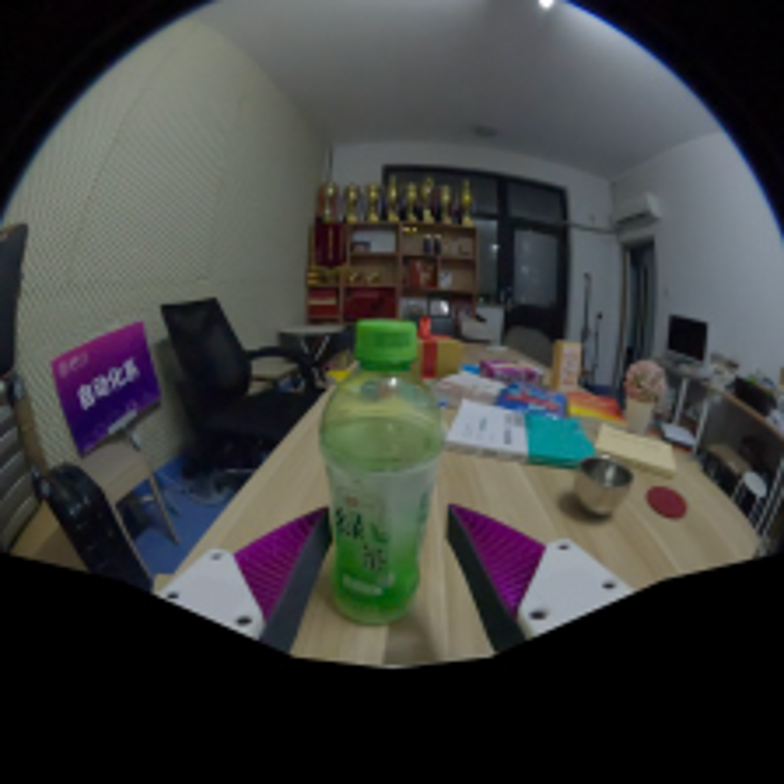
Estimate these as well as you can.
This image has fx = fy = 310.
**Question:** Of the table near (264, 491) and the green-capped bottle near (383, 481), which one is farther from the camera?
(A) the green-capped bottle
(B) the table
**Answer:** (B)

**Question:** To pick up the green-capped bottle near (383, 481), how wide is it across?
(A) 5.5 cm
(B) 9.9 cm
**Answer:** (A)

**Question:** From the green-capped bottle near (383, 481), how far is the table near (264, 491)?
(A) 7.3 cm
(B) 26.4 cm
(C) 13.9 cm
(D) 3.9 cm
**Answer:** (B)

**Question:** Please tell me the depth of the small metal cup near (603, 488) as seen from the camera.
(A) 53.7 cm
(B) 26.6 cm
**Answer:** (B)

